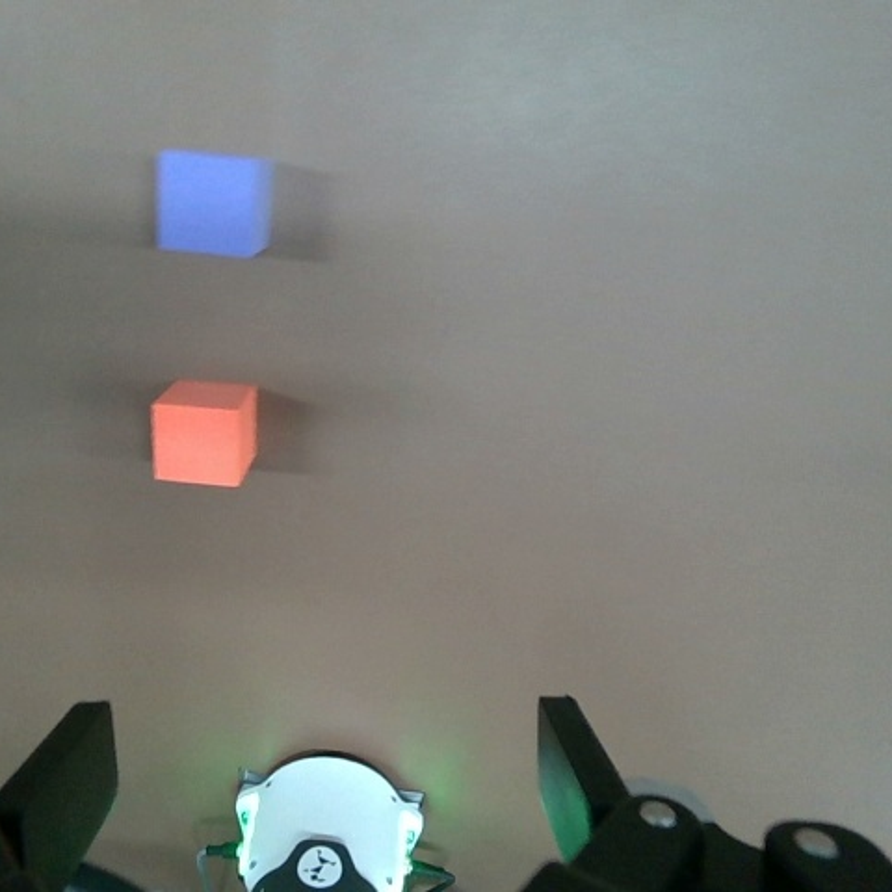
Looking across the image horizontally, which side of the purple block @ (212, 201) are the gripper fingers on?
Answer: right
Picture the camera frozen in place: which way must the orange block @ (205, 430) move to reach the horizontal centre of the image?
Answer: right
In the frame, which way do you look from the orange block @ (205, 430) to find the purple block @ (212, 201): down or up?
Answer: up
